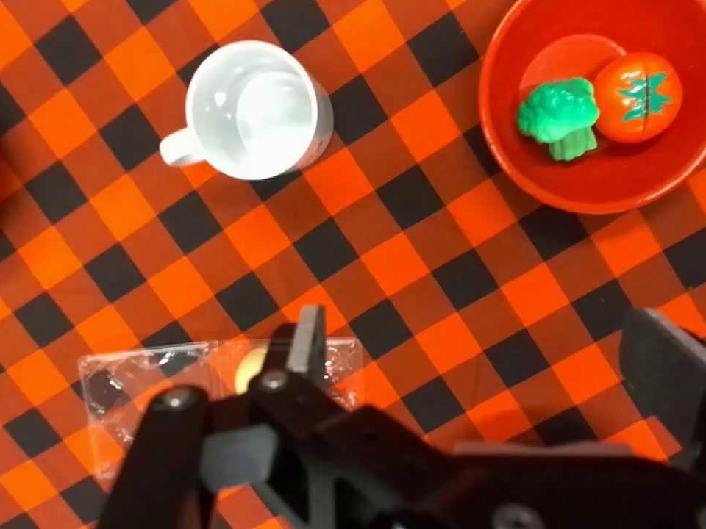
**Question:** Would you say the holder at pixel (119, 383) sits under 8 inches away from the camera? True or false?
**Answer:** false

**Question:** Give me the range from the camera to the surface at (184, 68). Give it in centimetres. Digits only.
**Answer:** 42.3

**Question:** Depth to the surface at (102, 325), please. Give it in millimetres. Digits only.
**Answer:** 470

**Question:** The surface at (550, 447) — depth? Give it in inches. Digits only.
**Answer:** 17.8

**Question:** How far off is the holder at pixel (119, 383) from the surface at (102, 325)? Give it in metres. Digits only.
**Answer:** 0.053

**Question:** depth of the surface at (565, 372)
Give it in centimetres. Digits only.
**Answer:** 43.9

